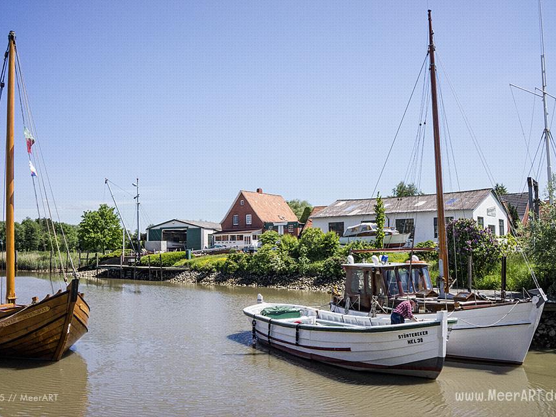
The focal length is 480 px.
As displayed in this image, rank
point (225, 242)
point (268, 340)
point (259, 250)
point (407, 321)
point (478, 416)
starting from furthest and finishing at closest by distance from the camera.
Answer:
point (225, 242)
point (259, 250)
point (268, 340)
point (407, 321)
point (478, 416)

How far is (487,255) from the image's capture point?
72.7 feet

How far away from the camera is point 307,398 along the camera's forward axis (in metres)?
11.1

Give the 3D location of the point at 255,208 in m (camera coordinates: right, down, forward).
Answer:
(-2.66, 0.05, 55.39)

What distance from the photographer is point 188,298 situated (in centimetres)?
3029

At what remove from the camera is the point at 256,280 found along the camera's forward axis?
129ft

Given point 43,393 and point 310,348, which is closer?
point 43,393

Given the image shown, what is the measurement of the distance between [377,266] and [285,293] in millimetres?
18934

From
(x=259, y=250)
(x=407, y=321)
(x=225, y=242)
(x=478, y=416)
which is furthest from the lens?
(x=225, y=242)

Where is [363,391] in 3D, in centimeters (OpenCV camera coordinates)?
(204, 438, 1147)

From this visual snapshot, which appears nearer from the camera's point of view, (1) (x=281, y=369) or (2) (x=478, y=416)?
(2) (x=478, y=416)

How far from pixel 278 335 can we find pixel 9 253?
28.8 ft

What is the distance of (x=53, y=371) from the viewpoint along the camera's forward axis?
42.8ft

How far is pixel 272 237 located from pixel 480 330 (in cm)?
2936

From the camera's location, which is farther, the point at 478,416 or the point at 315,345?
the point at 315,345

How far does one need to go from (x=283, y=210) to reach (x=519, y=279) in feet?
145

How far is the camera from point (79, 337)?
1459 cm

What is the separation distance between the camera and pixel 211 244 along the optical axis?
192 ft

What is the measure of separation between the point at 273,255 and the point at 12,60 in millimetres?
27070

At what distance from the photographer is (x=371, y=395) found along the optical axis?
36.7 ft

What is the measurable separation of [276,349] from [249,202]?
40247 millimetres

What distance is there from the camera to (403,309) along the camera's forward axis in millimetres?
12580

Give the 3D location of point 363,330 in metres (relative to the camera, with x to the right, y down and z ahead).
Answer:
(2.19, 3.12, 12.28)
